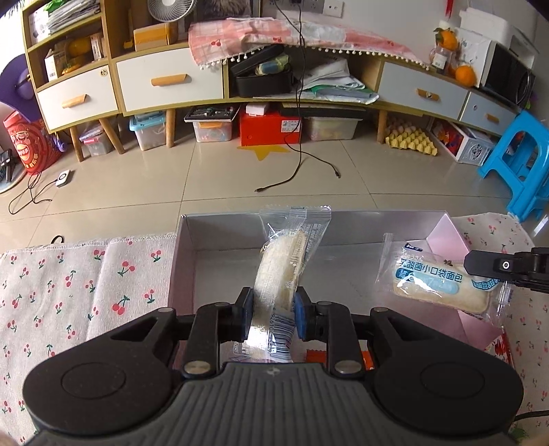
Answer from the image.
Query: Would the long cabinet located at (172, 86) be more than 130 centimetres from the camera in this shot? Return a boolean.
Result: False
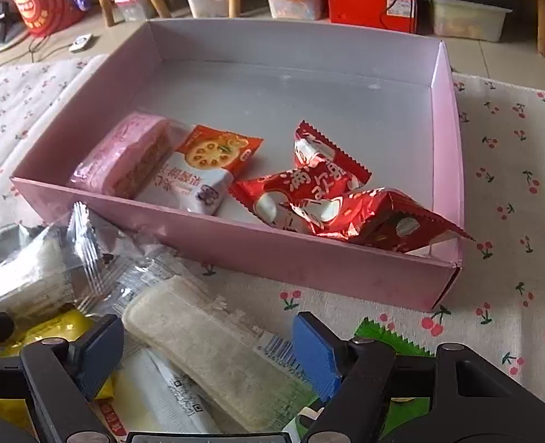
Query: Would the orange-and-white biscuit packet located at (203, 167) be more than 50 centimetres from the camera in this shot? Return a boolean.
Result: False
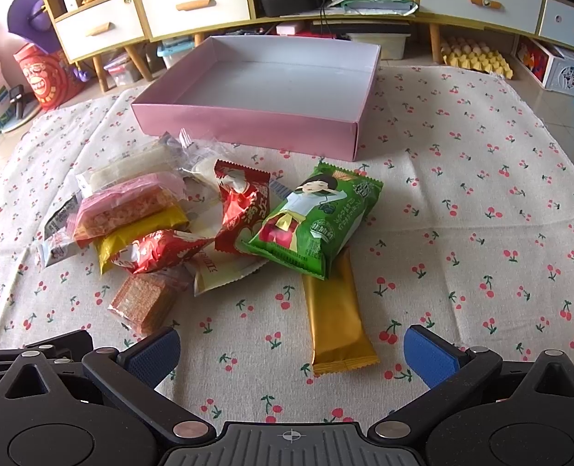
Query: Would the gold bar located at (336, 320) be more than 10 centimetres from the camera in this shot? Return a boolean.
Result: True
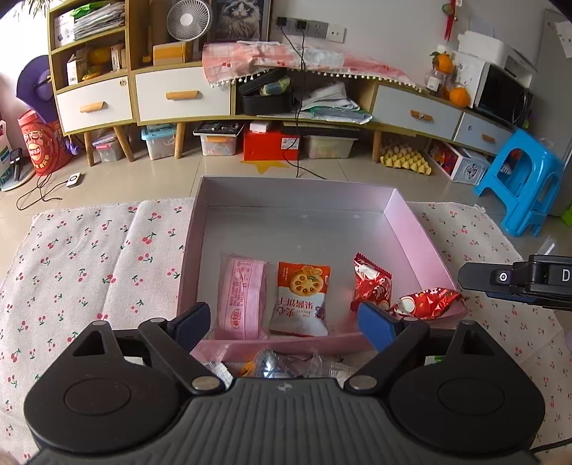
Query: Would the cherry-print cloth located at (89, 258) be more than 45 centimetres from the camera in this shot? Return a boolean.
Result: False
